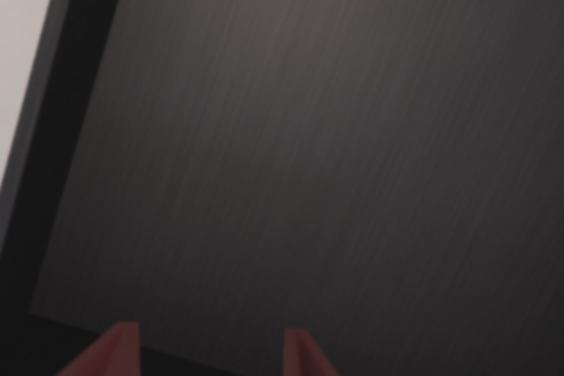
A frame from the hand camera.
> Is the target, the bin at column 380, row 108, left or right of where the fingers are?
Right
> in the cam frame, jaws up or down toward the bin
Up
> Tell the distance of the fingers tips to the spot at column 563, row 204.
12.5cm
